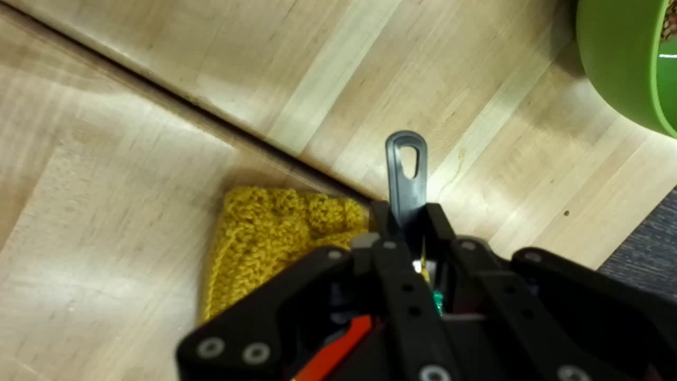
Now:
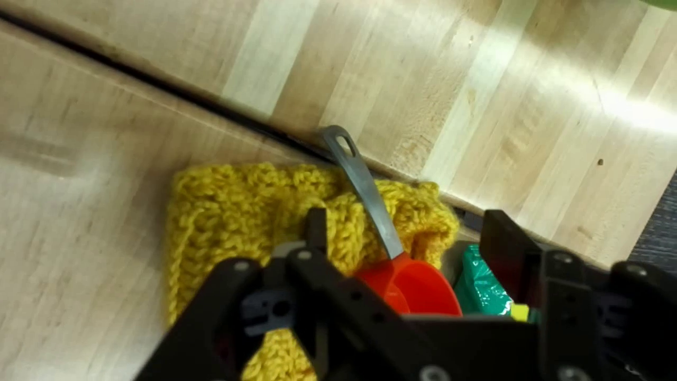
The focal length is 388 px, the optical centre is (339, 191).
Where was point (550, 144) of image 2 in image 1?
[524, 195]
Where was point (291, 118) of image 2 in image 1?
[315, 157]
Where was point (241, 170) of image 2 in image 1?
[273, 194]
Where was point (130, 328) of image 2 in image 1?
[174, 286]
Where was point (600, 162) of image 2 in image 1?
[566, 213]
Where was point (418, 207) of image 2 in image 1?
hidden
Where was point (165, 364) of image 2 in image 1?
on the gripper
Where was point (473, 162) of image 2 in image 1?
[453, 202]
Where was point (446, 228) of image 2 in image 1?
hidden
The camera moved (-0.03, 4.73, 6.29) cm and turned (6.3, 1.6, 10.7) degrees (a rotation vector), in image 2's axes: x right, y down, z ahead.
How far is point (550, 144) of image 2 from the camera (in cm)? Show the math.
Same point in image 1: (524, 195)
Lens distortion: small
Corrected for the turn = (524, 195) rotated by (-6.3, -1.6, -10.7) degrees = (513, 204)
Shift in y = 204 - 144 = 60 px
Pixels from centre = 204 - 191 = 13 px
Depth = (focal length * move down - pixels from centre * move ahead) / shift = (388 * 4.73 - 13 * 6.29) / 60 = (1835.24 - 81.77) / 60 = 1753.47 / 60 = 29.2 cm
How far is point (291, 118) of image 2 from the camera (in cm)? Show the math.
Same point in image 1: (315, 157)
Lens distortion: small
Corrected for the turn = (315, 157) rotated by (-6.3, -1.6, -10.7) degrees = (302, 206)
Shift in y = 206 - 118 = 88 px
Pixels from centre = 206 - 191 = 15 px
Depth = (focal length * move down - pixels from centre * move ahead) / shift = (388 * 4.73 - 15 * 6.29) / 88 = (1835.24 - 94.35) / 88 = 1740.89 / 88 = 19.8 cm
